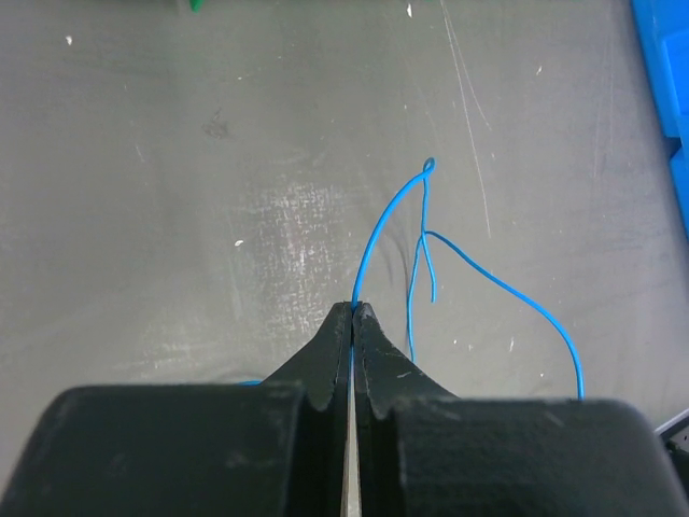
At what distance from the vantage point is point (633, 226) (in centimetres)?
38.1

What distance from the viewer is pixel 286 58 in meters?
0.21

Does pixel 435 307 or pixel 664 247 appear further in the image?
pixel 664 247

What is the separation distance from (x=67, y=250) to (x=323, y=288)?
124 millimetres

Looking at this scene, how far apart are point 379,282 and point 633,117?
0.28 metres

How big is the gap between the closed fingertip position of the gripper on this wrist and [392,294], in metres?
0.12

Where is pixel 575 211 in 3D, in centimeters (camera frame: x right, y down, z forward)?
(18.2, -3.8, 33.7)

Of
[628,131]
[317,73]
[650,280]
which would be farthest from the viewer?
[650,280]

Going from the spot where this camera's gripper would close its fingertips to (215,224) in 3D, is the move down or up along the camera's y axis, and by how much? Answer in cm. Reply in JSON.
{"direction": "up", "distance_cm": 3.6}

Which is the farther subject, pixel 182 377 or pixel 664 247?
pixel 664 247

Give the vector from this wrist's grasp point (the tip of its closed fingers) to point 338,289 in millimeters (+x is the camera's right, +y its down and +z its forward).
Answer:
(-8, -2, 94)

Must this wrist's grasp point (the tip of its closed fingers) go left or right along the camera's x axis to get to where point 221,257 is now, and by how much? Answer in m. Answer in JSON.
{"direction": "left", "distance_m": 0.065}

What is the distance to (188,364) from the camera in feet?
0.69

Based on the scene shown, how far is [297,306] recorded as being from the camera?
23.3 cm

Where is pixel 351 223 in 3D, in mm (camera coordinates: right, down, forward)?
(1, -20, 240)

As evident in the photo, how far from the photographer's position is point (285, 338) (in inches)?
9.16

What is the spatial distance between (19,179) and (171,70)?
0.248ft

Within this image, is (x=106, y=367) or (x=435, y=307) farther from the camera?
(x=435, y=307)

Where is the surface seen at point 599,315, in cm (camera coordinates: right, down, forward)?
(22.6, 5.1, 37.9)

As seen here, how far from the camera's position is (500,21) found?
266mm

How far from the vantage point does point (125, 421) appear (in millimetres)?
33

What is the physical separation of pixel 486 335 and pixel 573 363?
0.12 meters

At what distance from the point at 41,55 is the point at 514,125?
10.42 inches

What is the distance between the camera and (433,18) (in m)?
0.24

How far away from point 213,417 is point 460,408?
1.9cm

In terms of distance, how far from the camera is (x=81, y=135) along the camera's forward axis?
171mm

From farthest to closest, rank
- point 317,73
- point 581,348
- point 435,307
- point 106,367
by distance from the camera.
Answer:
point 581,348 > point 435,307 > point 317,73 > point 106,367
